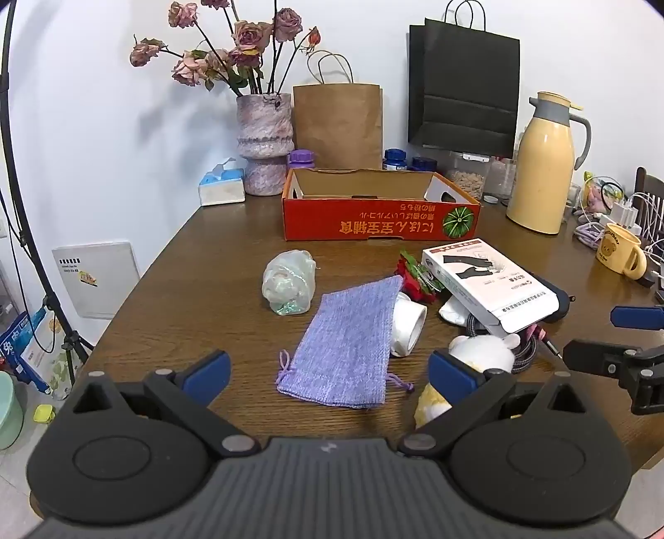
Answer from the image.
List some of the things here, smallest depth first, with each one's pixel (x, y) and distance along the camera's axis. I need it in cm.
1. white plush toy: [481, 353]; 21.5 cm
2. white cup: [409, 318]; 26.0 cm
3. purple drawstring pouch: [341, 359]; 26.5 cm
4. white product box: [506, 299]; 28.1 cm
5. clear plastic bag: [288, 285]; 30.9 cm
6. red rose: [411, 287]; 33.5 cm
7. red cardboard box: [363, 204]; 45.6 cm
8. yellow thermos jug: [546, 163]; 49.5 cm
9. black paper bag: [464, 82]; 56.3 cm
10. marble flower vase: [265, 137]; 60.9 cm
11. brown paper bag: [341, 124]; 64.9 cm

